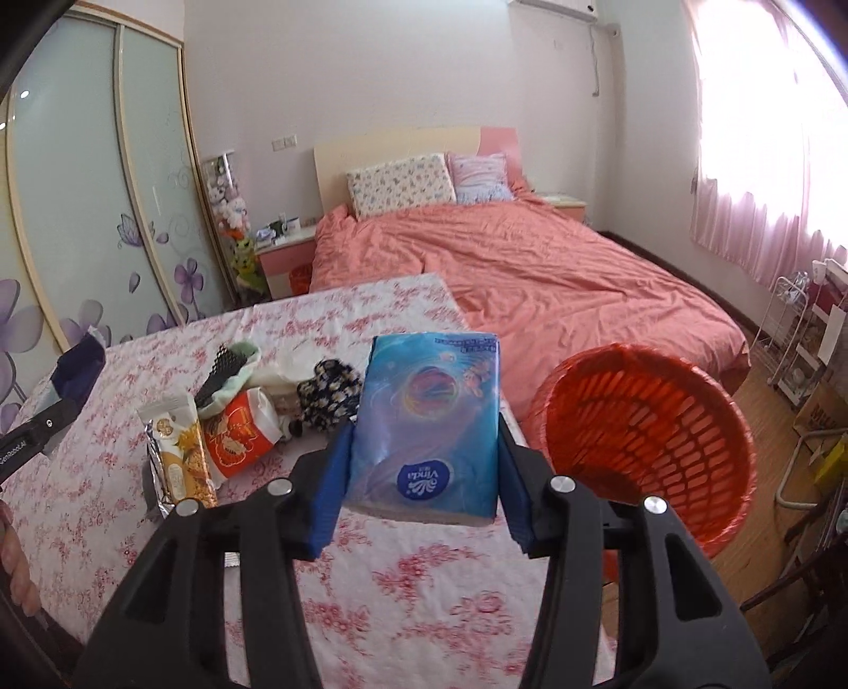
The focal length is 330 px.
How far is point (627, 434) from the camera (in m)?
0.405
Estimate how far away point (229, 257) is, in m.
2.068
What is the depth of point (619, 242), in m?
2.609
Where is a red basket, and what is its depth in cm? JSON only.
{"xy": [634, 422], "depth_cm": 39.1}
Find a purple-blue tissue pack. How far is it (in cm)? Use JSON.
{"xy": [425, 436], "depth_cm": 10.6}
